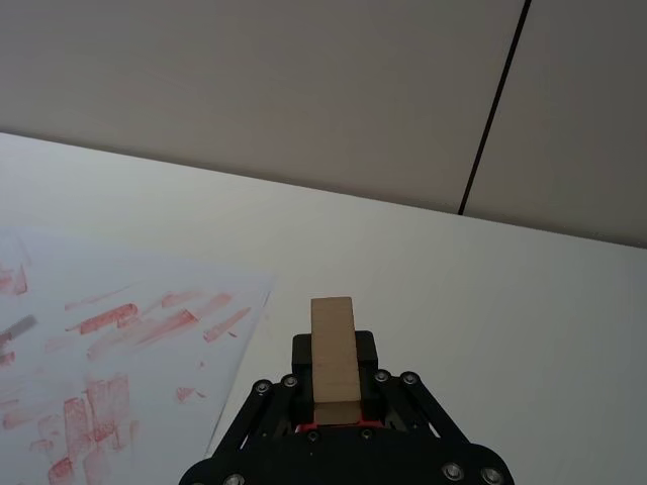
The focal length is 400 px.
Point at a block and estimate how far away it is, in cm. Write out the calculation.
Position in the image: (334, 360)
Edge pixels: (312, 362), (358, 359)
Size in pixels = sqrt((358 - 312)^2 + (362 - 359)^2) = 46 px
True size ≈ 1.7 cm
Depth = focal length * true size / size in pixels = 400 * 1.7 / 46 = 14.8 cm
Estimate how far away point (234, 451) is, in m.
0.105
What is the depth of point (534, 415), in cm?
26.5
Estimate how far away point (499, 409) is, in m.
0.268
